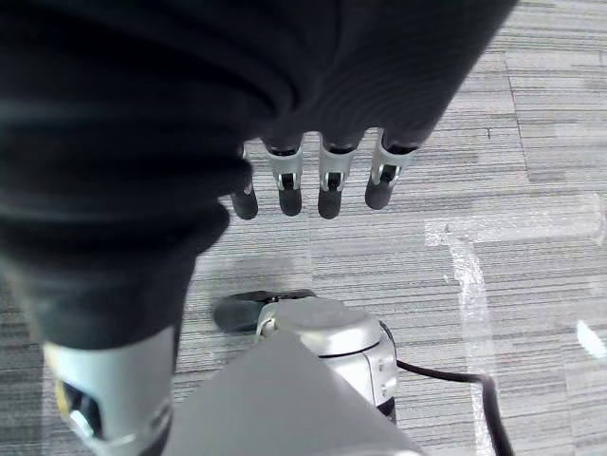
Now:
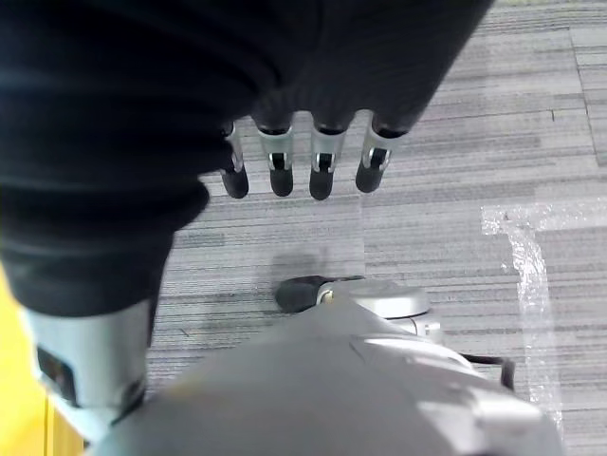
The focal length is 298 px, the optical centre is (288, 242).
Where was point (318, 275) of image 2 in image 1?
[262, 291]
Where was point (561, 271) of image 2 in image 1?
[497, 281]
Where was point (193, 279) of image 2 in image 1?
hidden
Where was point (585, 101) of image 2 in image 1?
[518, 120]
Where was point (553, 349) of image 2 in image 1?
[492, 357]
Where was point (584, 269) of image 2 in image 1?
[518, 279]
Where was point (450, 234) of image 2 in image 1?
[396, 245]
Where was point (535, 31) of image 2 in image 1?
hidden
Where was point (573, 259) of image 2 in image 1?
[508, 270]
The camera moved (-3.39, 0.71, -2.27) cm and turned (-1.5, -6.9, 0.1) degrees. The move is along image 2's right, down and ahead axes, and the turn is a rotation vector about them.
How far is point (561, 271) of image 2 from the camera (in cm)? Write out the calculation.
Match in image 1: (497, 281)
Lens distortion: small
Without the rotation = (497, 281) rotated by (1.5, 6.9, -0.1) degrees = (555, 276)
Parallax in x = 555 − 561 = -6 px, too small to triangulate
Depth ≈ 54.7 cm
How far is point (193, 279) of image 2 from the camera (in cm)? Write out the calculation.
Match in image 1: hidden, so can't triangulate
Depth ≈ 62.2 cm
